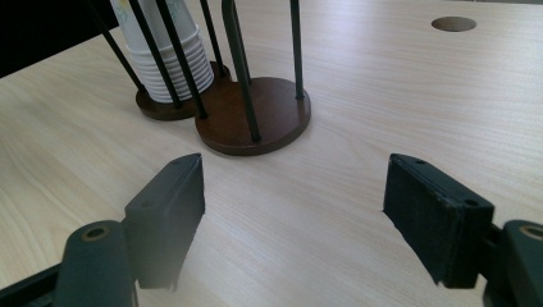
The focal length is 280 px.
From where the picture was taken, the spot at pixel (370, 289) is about 14.4 cm away.
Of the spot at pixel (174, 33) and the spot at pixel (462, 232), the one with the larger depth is the spot at pixel (174, 33).
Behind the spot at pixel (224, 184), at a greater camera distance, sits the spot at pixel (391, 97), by 4.7 cm.
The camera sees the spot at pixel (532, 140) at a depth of 20.0 cm.
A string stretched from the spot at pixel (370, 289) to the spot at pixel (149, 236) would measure 12.3 cm.
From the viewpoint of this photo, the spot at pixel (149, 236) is 6.7 cm away.
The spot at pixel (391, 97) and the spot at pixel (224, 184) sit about 17.1 cm from each other.
